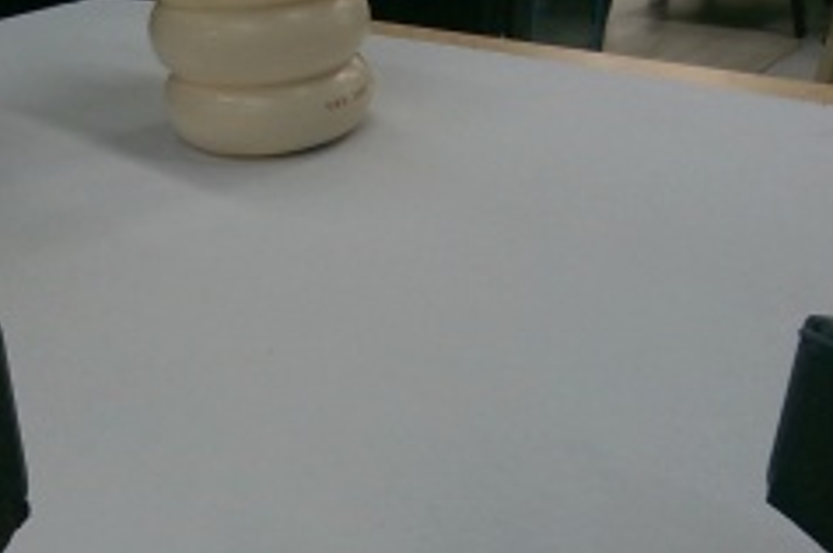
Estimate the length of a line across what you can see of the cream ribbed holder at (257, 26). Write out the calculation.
Physical size ≈ 9.1 cm
Opposite edges: (155, 49), (358, 49)
Apparent size = 358 - 155 = 203 px
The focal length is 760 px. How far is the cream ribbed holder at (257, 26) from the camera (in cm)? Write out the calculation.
Depth = focal length × physical size / apparent size = 760 × 9.1 / 203 = 34.1 cm
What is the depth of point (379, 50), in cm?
49.6
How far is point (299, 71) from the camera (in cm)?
33.4
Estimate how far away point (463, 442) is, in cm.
19.4
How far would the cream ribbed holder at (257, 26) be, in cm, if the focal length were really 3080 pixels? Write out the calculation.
Depth = focal length × physical size / apparent size = 3080 × 9.1 / 203 = 138.1 cm
